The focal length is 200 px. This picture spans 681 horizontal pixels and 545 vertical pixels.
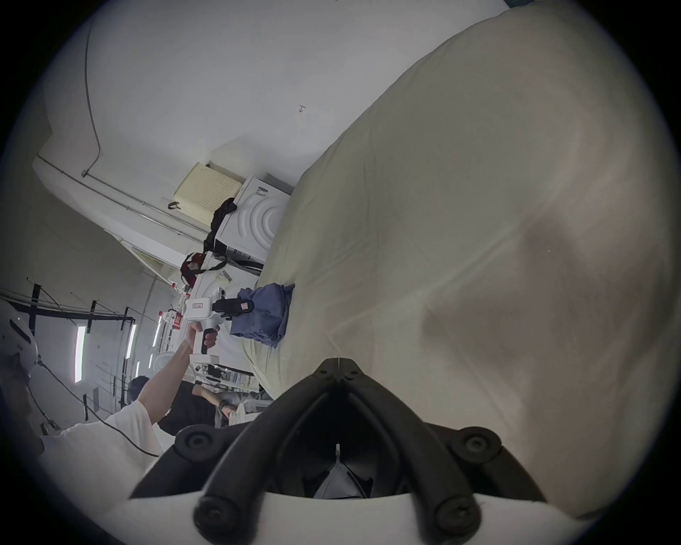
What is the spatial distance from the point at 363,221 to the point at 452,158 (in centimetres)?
17.4

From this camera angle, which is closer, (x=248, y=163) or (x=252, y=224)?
(x=252, y=224)

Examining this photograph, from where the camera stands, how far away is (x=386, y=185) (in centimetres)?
30.8

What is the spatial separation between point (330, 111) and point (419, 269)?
1080mm

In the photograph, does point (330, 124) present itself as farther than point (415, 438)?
Yes

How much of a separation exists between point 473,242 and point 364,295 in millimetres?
148

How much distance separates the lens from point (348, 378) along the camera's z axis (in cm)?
8.3

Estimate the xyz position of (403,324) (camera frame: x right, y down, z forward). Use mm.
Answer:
(62, 51, 189)

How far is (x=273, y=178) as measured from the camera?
4.613 ft

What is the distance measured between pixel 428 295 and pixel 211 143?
1.696 metres

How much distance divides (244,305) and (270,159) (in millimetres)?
1157

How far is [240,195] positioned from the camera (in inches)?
45.50

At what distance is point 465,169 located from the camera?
0.180 meters

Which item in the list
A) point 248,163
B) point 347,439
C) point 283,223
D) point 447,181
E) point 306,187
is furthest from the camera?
point 248,163

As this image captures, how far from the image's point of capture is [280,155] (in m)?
1.188

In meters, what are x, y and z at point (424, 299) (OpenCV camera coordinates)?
(0.079, 0.025, 0.179)

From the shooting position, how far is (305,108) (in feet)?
2.765

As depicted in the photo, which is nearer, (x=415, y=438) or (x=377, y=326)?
(x=415, y=438)

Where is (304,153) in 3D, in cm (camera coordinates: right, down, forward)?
(-23.7, -77.5, 115.4)

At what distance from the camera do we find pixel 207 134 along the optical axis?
1012 millimetres

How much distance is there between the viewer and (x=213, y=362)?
1.510 feet

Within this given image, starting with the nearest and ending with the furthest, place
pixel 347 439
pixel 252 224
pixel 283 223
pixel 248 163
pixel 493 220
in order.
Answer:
pixel 347 439, pixel 493 220, pixel 283 223, pixel 252 224, pixel 248 163

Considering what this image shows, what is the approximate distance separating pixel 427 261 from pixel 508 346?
113 mm
